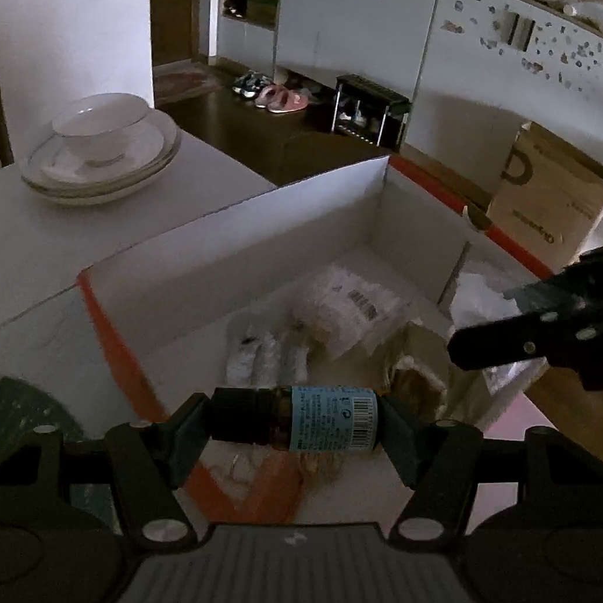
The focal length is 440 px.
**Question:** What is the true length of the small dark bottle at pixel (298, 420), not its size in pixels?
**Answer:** Around 5.0 centimeters long.

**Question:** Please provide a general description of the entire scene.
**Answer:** A gripper holds a small dark bottle with a blue label above a pale open box with red edges, which contains several wrapped items. A bowl and plates are stacked on the table to the left. In the background, there are shoes on a dark floor, pale cabinets and a brown cardboard box.

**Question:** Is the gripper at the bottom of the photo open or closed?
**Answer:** Closed around an object

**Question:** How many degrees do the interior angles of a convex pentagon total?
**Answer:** 540 degrees

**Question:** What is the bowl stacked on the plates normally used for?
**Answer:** Holding or serving food

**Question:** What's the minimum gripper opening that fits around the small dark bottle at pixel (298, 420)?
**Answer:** Just about 2.0 centimeters.

